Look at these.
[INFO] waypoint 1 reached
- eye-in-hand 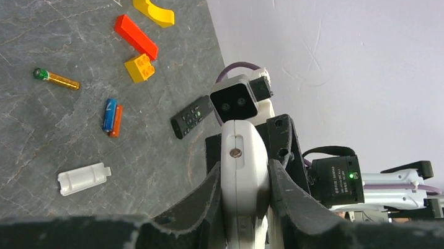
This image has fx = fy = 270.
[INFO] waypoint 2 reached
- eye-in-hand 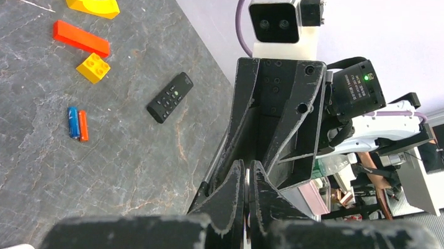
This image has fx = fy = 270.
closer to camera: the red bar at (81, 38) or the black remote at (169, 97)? The red bar.
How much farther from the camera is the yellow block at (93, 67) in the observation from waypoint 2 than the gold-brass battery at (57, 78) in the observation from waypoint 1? 12 centimeters.
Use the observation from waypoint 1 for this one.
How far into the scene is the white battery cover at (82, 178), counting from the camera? 29 centimeters.
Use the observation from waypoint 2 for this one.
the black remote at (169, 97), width 4 centimeters.
